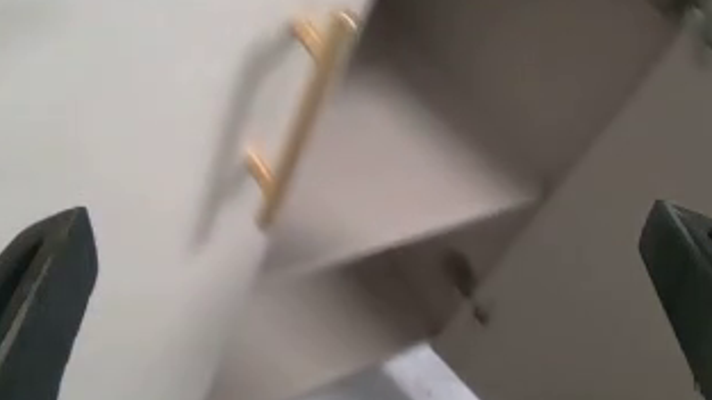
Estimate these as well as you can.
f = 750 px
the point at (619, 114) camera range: 28.5 in
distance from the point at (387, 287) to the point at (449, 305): 3.3 in
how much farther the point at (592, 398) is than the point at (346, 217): 6.8 in
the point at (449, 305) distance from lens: 37.9 in
